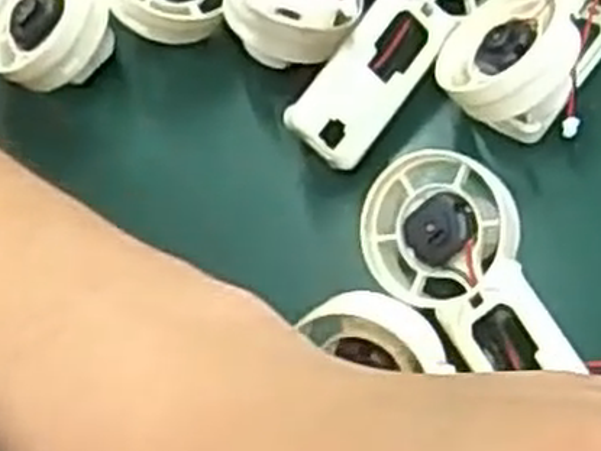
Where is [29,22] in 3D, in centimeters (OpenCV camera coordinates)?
(-7.9, -6.0, 33.7)

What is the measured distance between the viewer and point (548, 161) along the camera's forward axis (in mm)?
305

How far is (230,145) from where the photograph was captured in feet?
1.115

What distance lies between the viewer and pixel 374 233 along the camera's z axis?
28.3cm

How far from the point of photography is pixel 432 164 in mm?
274

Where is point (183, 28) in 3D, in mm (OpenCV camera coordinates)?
(-34, -59, 332)

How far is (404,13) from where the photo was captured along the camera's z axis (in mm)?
311

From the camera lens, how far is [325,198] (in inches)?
12.74

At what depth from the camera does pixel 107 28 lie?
34.5cm

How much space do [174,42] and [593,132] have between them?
0.428 ft

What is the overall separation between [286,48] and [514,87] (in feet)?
0.231

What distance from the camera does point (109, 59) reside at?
13.85 inches

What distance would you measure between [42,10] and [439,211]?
14.3 cm

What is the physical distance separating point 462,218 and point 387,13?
74 millimetres

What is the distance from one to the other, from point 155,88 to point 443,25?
9.5cm

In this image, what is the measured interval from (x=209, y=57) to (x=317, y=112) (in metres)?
0.057

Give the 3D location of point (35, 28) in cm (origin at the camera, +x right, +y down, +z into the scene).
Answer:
(-7.8, -5.9, 33.7)

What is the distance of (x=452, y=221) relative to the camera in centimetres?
26.9
